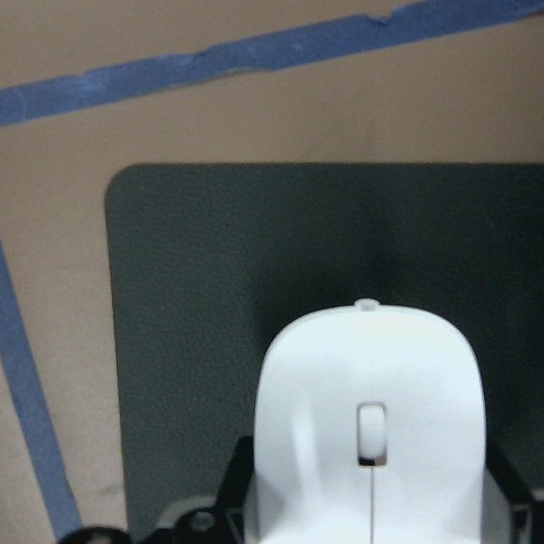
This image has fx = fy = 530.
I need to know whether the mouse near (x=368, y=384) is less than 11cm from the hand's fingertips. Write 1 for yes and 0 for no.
1
